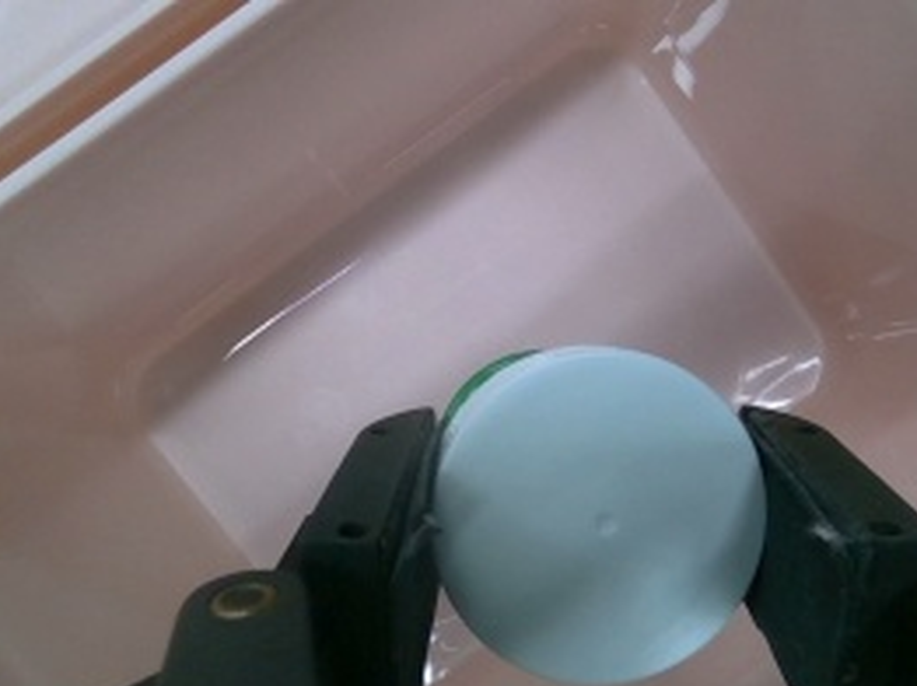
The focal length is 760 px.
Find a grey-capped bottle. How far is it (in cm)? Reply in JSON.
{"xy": [593, 509], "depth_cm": 9.0}
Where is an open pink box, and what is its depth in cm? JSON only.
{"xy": [1, 351], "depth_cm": 17.2}
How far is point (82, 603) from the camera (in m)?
0.17
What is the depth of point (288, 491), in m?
0.25
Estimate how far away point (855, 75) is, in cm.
18.0
